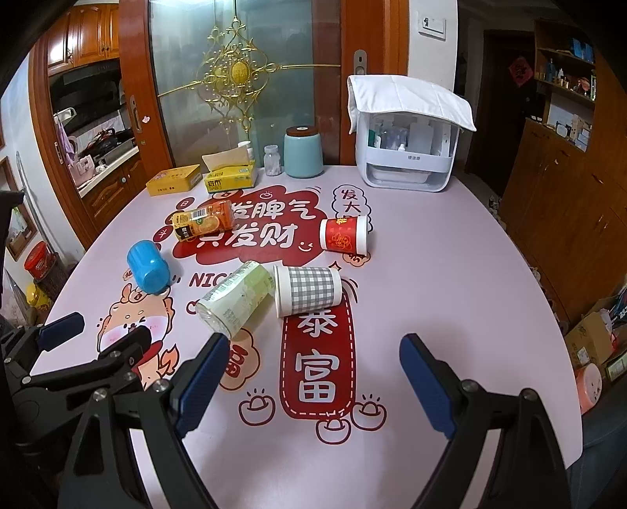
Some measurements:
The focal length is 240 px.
**Question:** I'm wondering whether the red paper cup located at (343, 234) is less wide than 10 centimetres. (Y/N)
**Answer:** Y.

**Question:** Which is farther out, the tissue box located at (179, 179) or the red paper cup located at (343, 234)?
**Answer:** Looks like the tissue box.

**Question:** I need the actual distance from the red paper cup located at (343, 234) to the tissue box located at (179, 179), not the on-screen one.
**Answer:** Roughly 54.7 centimetres in a straight line.

